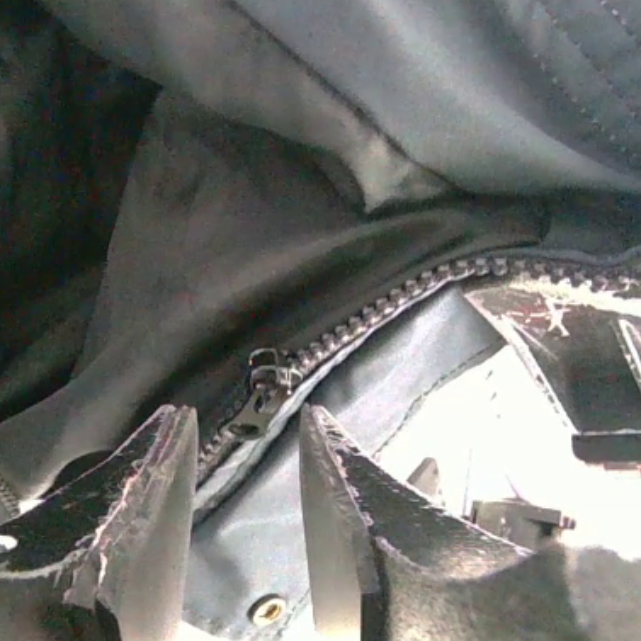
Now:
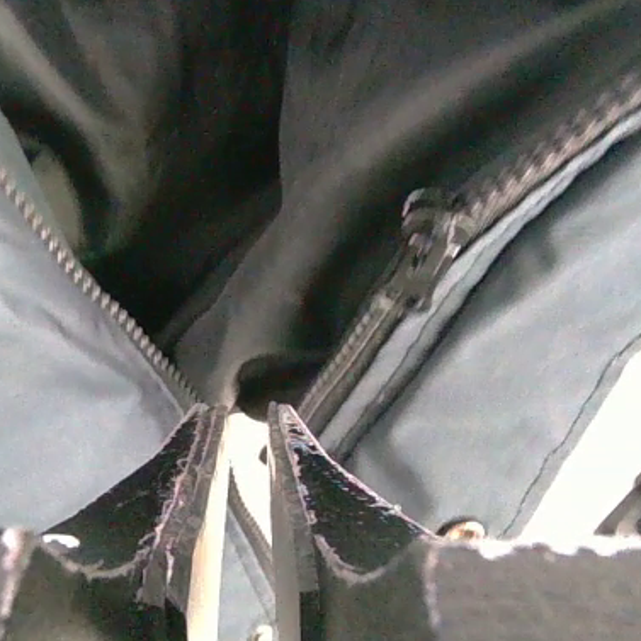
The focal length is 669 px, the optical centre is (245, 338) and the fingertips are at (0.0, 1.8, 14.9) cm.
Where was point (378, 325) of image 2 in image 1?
[218, 451]
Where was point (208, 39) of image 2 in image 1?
[36, 153]
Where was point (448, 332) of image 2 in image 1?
[270, 452]
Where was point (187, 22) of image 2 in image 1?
[18, 135]
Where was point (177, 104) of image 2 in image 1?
[4, 208]
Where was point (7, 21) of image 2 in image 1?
out of view
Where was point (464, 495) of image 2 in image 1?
[271, 577]
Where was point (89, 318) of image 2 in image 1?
out of view
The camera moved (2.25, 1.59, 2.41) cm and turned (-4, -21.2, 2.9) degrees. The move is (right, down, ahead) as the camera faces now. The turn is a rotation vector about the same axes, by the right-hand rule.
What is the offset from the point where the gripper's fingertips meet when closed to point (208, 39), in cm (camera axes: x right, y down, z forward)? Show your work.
In image 1: (36, 153)
Lens distortion: small
With the camera's turn undone = (36, 153) rotated by (4, 21.2, -2.9) degrees = (278, 116)
Shift in y = 116 - 39 = 77 px
Pixels from centre = 116 - 338 = -222 px
Depth = (focal length × move down - pixels from centre × move ahead) / shift = (669 × 1.59 - (-222) × 2.41) / 77 = (1063.71 - (-535.02)) / 77 = 1598.73 / 77 = 20.8 cm
Right of the camera = (x - centre x) × depth / focal length = (208 - 245) × 20.8 / 669 = -1.2 cm
Down from the camera = (y - centre y) × depth / focal length = (39 - 338) × 20.8 / 669 = -9.3 cm
Offset = (right, down, depth) - fingertips = (-1.2, -9.3, 20.8) - (0.0, 1.8, 14.9) = (-1.2, -11.1, 5.9) cm
Is that point where the fingertips would close? no
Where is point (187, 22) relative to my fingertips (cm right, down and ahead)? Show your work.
In image 1: (18, 135)
Lens distortion: small
With the camera's turn undone = (18, 135) rotated by (4, 21.2, -2.9) degrees = (261, 101)
Shift in y = 101 - 22 = 79 px
Pixels from centre = 101 - 338 = -237 px
Depth = (focal length × move down - pixels from centre × move ahead) / shift = (669 × 1.59 - (-237) × 2.41) / 79 = (1063.71 - (-571.17)) / 79 = 1634.88 / 79 = 20.7 cm
Right of the camera = (x - centre x) × depth / focal length = (187 - 245) × 20.7 / 669 = -1.8 cm
Down from the camera = (y - centre y) × depth / focal length = (22 - 338) × 20.7 / 669 = -9.8 cm
Offset = (right, down, depth) - fingertips = (-1.8, -9.8, 20.7) - (0.0, 1.8, 14.9) = (-1.8, -11.6, 5.8) cm
Is that point where the fingertips would close? no
